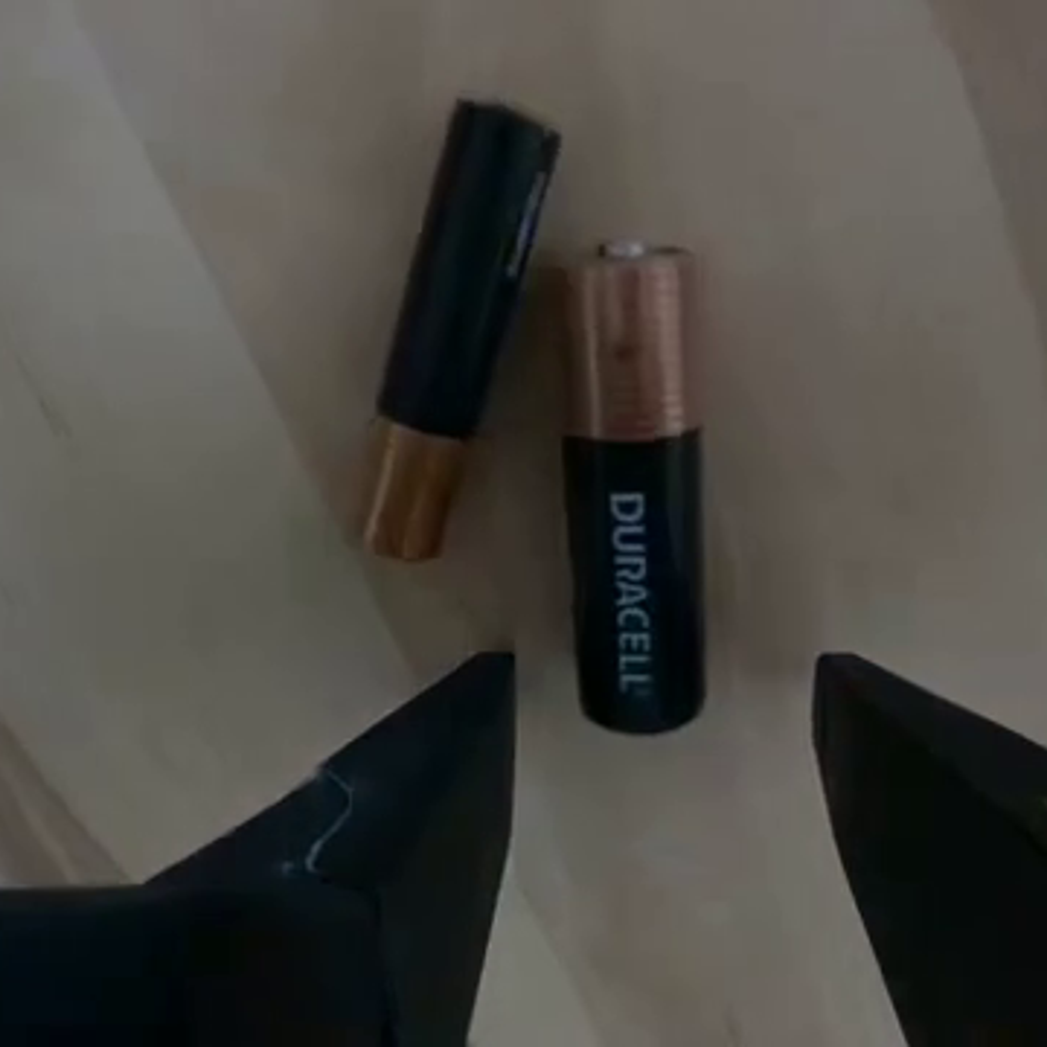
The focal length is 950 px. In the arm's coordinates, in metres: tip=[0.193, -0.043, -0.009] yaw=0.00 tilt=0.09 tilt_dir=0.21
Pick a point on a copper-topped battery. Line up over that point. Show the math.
Copper-topped battery: at (629, 364)
Spot straight below the gripper: (660, 690)
Gap right in the image ~ -0.005 m
Gap up in the image ~ 0.039 m
Image right, in the arm's axes = (cos(yaw), sin(yaw)) = (cos(0.00), sin(0.00)) = (1.000, 0.000)
Image up, in the arm's axes = (-sin(yaw), cos(yaw)) = (0.000, 1.000)
Move = gap right * image right + gap up * image up = -0.005 * (1.000, 0.000) + 0.039 * (0.000, 1.000) = (-0.005, 0.039) m
Target = tip + move = (0.193, -0.043) + (-0.005, 0.039) = (0.188, -0.004) m
Length of the move = sqrt((-0.005)**2 + 0.039**2) = 0.039 m
Lined up before moving (within 0.02 m)? 0.039 >= 0.02, so no
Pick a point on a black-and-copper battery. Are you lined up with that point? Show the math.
Black-and-copper battery: at (635, 455)
Spot straight below the gripper: (660, 690)
Gap right in the image ~ -0.005 m
Gap up in the image ~ 0.030 m
Image right, in the arm's axes = (cos(yaw), sin(yaw)) = (cos(0.00), sin(0.00)) = (1.000, 0.000)
Image up, in the arm's axes = (-sin(yaw), cos(yaw)) = (0.000, 1.000)
Move = gap right * image right + gap up * image up = -0.005 * (1.000, 0.000) + 0.030 * (0.000, 1.000) = (-0.005, 0.030) m
Target = tip + move = (0.193, -0.043) + (-0.005, 0.030) = (0.188, -0.013) m
Length of the move = sqrt((-0.005)**2 + 0.030**2) = 0.030 m
Lined up (within 0.02 m)? 0.030 >= 0.02, so no
